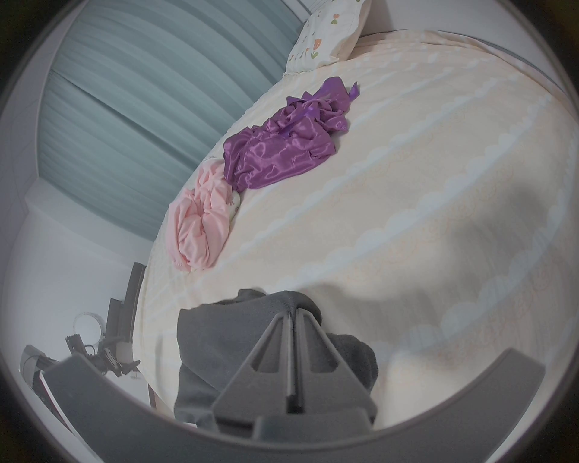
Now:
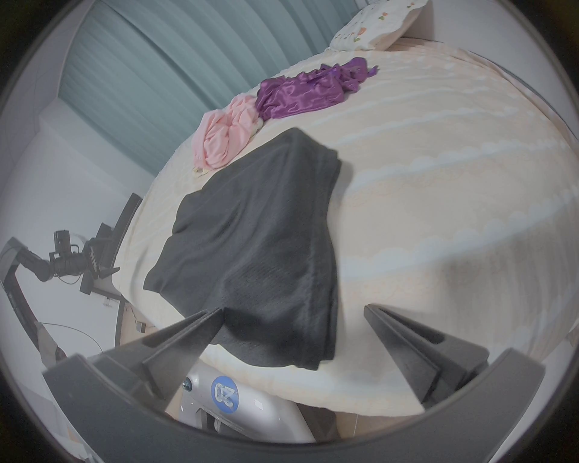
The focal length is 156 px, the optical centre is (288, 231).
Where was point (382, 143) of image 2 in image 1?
[431, 254]
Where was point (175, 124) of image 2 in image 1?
[159, 188]
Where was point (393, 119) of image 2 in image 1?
[430, 188]
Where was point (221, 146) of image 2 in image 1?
[199, 248]
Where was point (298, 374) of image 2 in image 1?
out of view
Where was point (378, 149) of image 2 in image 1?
[427, 269]
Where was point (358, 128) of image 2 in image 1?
[382, 216]
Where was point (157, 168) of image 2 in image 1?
[153, 232]
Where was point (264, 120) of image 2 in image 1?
[241, 193]
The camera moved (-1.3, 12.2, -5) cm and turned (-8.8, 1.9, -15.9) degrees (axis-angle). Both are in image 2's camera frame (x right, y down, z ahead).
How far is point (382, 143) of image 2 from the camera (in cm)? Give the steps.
Match in image 1: (431, 254)
Lens distortion: too large to triangulate
Depth by eye ≈ 13.9 cm
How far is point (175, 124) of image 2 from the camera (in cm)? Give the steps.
Match in image 1: (159, 188)
Lens distortion: too large to triangulate
Depth by eye ≈ 136.5 cm
